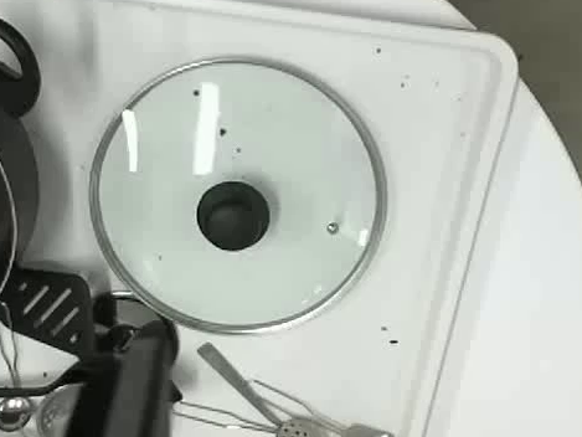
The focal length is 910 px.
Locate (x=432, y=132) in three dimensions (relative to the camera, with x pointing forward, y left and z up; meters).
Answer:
(0.739, -0.112, 0.068)

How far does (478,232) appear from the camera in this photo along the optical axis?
762 mm

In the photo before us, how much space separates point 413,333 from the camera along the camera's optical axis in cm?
80.7

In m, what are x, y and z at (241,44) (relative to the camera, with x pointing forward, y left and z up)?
(0.724, 0.040, 0.137)

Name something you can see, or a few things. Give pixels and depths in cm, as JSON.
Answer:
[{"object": "lid", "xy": [242, 122], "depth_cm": 74.7}, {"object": "black slotted spatula", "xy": [46, 312], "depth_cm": 80.0}, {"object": "tray", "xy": [441, 159], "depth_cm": 74.6}]

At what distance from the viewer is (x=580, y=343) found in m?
0.803

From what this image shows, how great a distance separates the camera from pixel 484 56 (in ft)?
2.301

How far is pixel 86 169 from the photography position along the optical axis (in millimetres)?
771

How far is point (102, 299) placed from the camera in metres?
0.809

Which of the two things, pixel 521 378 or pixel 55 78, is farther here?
pixel 521 378

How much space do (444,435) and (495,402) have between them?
56 millimetres

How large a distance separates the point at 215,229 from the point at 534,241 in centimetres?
26.6

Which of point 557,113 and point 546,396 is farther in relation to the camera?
point 557,113

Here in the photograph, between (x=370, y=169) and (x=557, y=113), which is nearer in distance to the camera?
(x=370, y=169)

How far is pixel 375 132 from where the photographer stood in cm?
74.3

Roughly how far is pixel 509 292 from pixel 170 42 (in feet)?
1.155

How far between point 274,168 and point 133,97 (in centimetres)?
12.9

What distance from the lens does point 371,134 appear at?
744 millimetres
